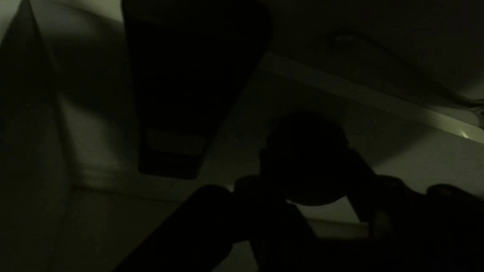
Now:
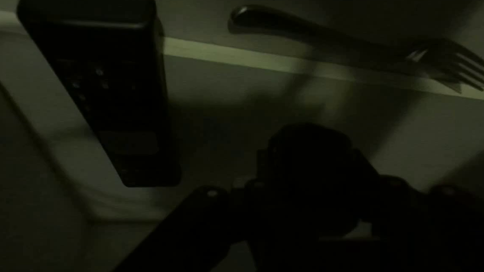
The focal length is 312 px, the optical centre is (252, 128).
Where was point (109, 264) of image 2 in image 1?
[87, 235]
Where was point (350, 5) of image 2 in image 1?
[451, 52]
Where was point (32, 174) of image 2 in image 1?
[44, 148]
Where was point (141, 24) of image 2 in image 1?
[257, 43]
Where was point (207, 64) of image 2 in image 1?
[283, 81]
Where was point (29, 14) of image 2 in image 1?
[135, 7]
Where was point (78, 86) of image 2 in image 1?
[151, 86]
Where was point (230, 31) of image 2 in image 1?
[318, 52]
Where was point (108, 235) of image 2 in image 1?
[90, 204]
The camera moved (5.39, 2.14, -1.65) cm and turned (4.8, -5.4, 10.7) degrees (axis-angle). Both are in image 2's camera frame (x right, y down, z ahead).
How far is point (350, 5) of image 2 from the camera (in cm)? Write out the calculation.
Match in image 1: (451, 52)
Lens distortion: small
Without the rotation = (451, 52) rotated by (-4.8, 5.4, -10.7) degrees = (473, 35)
Parallax in x = 473 − 350 = 123 px
Pixels from centre = 473 − 252 = 221 px
Depth = (focal length × move right − pixels from centre × move ahead) / parallax = (312 × 5.39 − 221 × (-1.65)) / 123 = (1681.68 − (-364.65)) / 123 = 2046.33 / 123 = 16.6 cm
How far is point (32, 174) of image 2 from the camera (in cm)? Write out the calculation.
Match in image 1: (44, 148)
Lens distortion: small
Without the rotation = (44, 148) rotated by (-4.8, 5.4, -10.7) degrees = (91, 207)
Parallax in x = 91 − 32 = 59 px
Pixels from centre = 91 − 252 = -161 px
Depth = (focal length × move right − pixels from centre × move ahead) / parallax = (312 × 5.39 − (-161) × (-1.65)) / 59 = (1681.68 − 265.65) / 59 = 1416.03 / 59 = 24.0 cm
